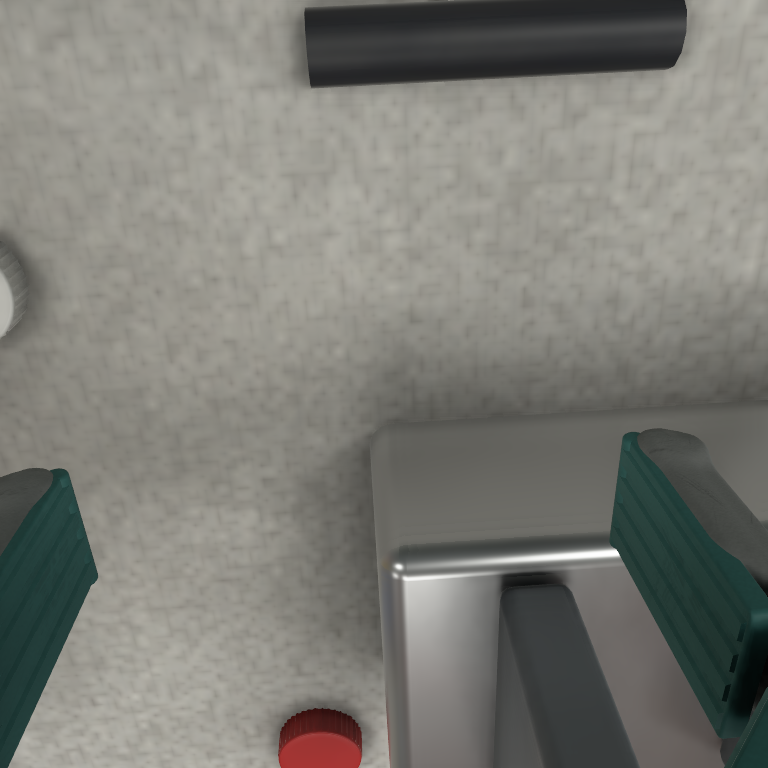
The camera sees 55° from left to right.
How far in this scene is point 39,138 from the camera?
0.680 feet

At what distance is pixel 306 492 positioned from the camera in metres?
0.268

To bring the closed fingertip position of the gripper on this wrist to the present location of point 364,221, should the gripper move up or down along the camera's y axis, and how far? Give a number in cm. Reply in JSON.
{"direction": "up", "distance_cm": 7.1}

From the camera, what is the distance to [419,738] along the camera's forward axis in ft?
0.748

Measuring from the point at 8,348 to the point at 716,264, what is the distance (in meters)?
0.229

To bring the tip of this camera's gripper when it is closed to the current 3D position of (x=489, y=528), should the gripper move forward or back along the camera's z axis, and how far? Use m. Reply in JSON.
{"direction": "forward", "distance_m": 0.069}

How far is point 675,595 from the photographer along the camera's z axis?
0.369 ft

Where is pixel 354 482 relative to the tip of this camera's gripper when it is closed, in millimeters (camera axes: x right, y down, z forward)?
(-5, 14, 132)

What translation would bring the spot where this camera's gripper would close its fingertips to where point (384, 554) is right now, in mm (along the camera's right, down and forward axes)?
(6, 25, 67)

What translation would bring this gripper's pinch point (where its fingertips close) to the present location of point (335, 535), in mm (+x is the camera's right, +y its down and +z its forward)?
(-13, 36, 143)

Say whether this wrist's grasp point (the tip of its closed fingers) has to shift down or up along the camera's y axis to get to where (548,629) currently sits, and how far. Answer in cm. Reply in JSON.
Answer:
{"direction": "down", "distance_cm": 4.0}

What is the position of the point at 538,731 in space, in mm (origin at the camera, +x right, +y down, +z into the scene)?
(34, 76, 161)

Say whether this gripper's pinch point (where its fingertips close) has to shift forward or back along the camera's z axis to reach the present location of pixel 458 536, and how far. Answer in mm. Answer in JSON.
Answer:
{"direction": "forward", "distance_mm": 67}

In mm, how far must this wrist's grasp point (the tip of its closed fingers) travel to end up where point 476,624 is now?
91

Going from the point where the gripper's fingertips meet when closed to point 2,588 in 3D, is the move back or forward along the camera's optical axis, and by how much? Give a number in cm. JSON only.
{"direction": "back", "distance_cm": 3.1}

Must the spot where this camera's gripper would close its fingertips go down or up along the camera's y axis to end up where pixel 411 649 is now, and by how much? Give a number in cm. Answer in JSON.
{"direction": "down", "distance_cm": 5.4}

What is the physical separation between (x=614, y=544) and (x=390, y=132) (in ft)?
0.435

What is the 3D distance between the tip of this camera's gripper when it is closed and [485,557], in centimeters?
7.6

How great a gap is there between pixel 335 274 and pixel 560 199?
7.2 centimetres

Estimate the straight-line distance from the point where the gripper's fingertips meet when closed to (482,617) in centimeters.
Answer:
9.0
